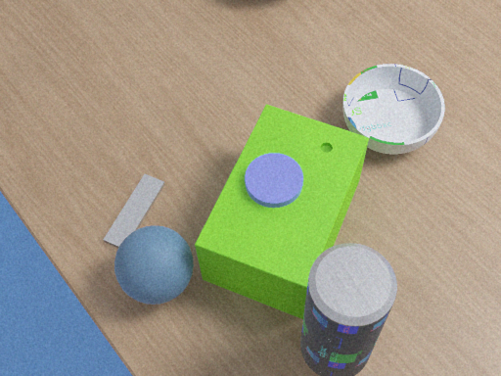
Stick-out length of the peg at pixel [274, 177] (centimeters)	0.7 cm
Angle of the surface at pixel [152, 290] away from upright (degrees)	27°
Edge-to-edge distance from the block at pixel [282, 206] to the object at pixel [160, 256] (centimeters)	0.5 cm
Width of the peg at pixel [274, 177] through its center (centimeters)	4.4 cm
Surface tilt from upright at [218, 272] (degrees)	0°
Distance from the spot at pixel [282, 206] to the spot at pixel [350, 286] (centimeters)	11.7 cm
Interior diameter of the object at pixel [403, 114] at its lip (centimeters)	8.2 cm
